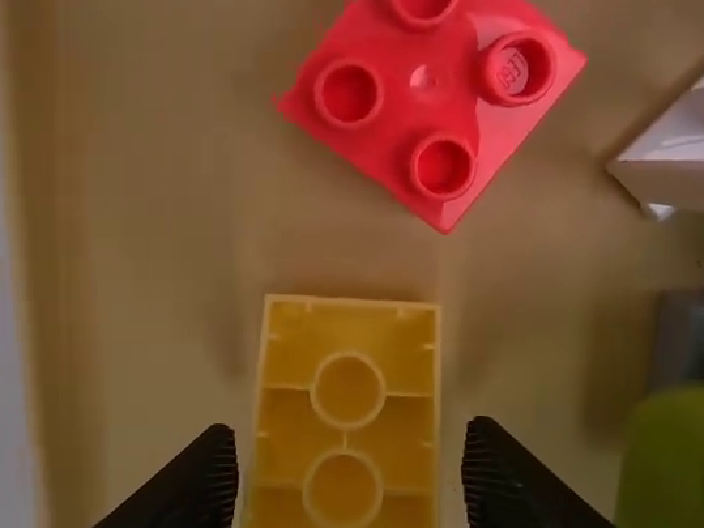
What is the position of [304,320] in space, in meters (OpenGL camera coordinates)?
(-0.009, -0.011, -0.097)

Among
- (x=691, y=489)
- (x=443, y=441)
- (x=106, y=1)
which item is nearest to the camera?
(x=691, y=489)

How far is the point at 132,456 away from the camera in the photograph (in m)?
0.12

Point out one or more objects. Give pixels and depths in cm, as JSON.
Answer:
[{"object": "yellow block", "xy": [371, 435], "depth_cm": 9.2}, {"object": "red block", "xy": [423, 82], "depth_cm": 7.4}]

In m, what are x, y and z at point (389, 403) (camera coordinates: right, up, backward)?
(0.007, -0.026, -0.095)

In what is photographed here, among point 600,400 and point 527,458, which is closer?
point 527,458

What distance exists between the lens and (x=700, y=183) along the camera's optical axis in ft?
0.23

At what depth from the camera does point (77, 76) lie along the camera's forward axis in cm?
9.3

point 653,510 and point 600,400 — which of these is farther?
point 600,400

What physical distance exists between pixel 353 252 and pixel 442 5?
0.05 metres

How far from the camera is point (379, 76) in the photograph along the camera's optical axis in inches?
2.78

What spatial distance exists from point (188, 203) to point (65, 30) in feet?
0.12

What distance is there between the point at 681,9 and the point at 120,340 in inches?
4.88

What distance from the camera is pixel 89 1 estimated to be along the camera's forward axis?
9.0 cm

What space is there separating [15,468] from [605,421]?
0.447ft

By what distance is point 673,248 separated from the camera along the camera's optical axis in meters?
0.10

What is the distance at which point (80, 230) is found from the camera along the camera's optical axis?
10.1 centimetres

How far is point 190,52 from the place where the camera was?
0.302 ft
